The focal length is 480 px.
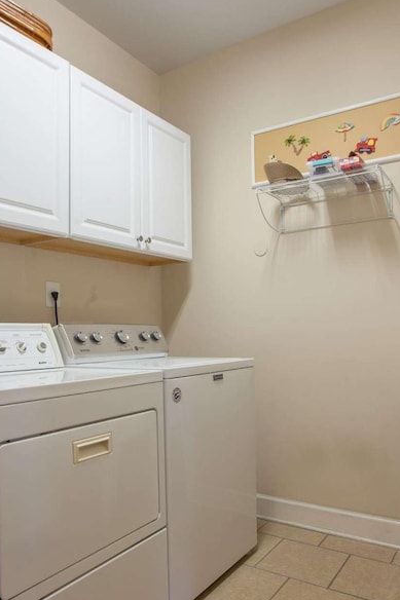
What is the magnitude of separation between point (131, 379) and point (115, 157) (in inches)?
46.5

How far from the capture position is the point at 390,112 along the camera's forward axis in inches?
86.2

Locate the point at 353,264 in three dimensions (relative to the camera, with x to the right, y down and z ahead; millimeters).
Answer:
(752, -177, 2314)

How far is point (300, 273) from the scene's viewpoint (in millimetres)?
2470

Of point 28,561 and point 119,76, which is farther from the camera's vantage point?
point 119,76

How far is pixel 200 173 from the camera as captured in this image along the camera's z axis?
2864 mm

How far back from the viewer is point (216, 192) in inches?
110

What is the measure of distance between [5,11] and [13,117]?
0.39 meters

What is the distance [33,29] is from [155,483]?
178 cm

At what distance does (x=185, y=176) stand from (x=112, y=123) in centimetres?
61

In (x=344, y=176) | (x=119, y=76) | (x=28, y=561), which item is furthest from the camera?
(x=119, y=76)

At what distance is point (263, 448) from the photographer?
2597 mm

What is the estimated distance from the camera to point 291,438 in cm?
250

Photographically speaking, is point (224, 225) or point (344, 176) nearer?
point (344, 176)

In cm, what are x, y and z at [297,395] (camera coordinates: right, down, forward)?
(51, 48, 248)

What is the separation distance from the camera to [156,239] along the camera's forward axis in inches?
98.6

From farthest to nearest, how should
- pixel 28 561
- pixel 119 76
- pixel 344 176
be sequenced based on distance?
pixel 119 76 > pixel 344 176 > pixel 28 561

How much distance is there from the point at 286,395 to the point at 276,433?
21cm

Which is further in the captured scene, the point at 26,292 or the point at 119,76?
the point at 119,76

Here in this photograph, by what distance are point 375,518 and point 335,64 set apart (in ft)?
7.26

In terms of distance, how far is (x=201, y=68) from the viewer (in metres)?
2.86

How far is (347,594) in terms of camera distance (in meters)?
1.85

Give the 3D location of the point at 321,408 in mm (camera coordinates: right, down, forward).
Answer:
(608, 535, 2405)
